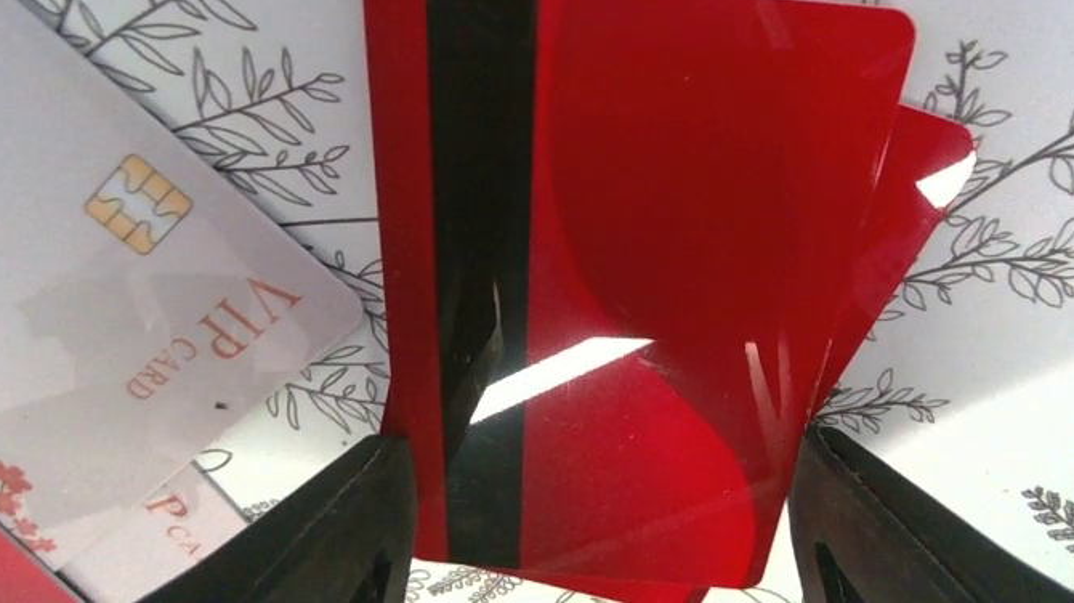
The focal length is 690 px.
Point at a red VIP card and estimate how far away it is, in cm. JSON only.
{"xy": [633, 133], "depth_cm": 7.3}
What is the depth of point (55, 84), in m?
0.074
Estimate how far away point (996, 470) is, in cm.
9.4
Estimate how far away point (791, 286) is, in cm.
8.1
